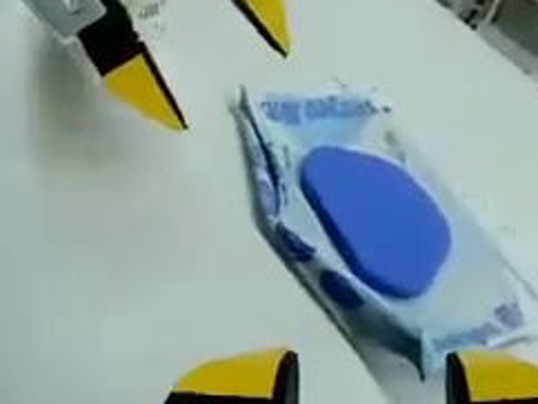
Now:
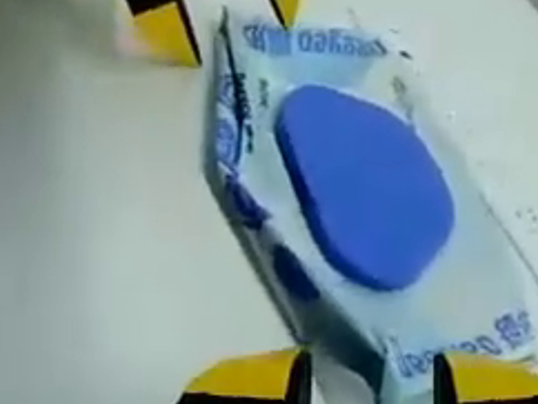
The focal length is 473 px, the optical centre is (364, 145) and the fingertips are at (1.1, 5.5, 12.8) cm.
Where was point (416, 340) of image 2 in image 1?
[436, 329]
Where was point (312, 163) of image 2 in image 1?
[335, 207]
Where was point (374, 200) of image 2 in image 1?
[387, 231]
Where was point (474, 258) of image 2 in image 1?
[471, 267]
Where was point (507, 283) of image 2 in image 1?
[500, 284]
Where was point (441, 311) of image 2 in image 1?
[451, 308]
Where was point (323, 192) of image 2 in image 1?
[348, 228]
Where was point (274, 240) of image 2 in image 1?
[322, 267]
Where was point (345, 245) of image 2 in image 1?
[371, 266]
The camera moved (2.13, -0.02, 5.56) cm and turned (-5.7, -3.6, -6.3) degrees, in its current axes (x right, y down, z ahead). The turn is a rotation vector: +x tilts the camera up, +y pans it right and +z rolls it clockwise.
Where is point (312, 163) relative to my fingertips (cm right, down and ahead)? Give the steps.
In image 1: (335, 207)
Lens distortion: small
Corrected for the turn = (335, 207) rotated by (5.7, 3.6, 6.3) degrees = (361, 158)
Shift in x = 361 - 312 = 49 px
Pixels from centre = 361 - 364 = -3 px
Depth = (focal length * move right - pixels from centre * move ahead) / shift = (473 * 2.13 - (-3) * 5.56) / 49 = (1007.49 - (-16.68)) / 49 = 1024.17 / 49 = 20.9 cm
Right of the camera = (x - centre x) * depth / focal length = (312 - 364) * 20.9 / 473 = -2.3 cm
Down from the camera = (y - centre y) * depth / focal length = (163 - 145) * 20.9 / 473 = 0.8 cm
Offset = (right, down, depth) - fingertips = (-2.3, 0.8, 20.9) - (1.1, 5.5, 12.8) = (-3.4, -4.7, 8.1) cm
Between the fingers? no
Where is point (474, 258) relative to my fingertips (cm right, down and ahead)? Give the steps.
In image 1: (471, 267)
Lens distortion: too large to triangulate
Estimated depth: about 21.1 cm
Right of the camera: about 5.1 cm
Down from the camera: about 5.3 cm
Offset = (right, down, depth) - fingertips = (5.1, 5.3, 21.1) - (1.1, 5.5, 12.8) = (4.0, -0.2, 8.3) cm
Between the fingers? no
